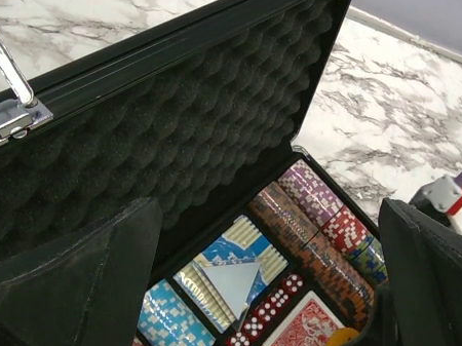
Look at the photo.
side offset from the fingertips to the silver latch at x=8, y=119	4 inches to the left
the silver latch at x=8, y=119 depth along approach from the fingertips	1 inch
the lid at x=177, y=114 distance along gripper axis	4 inches
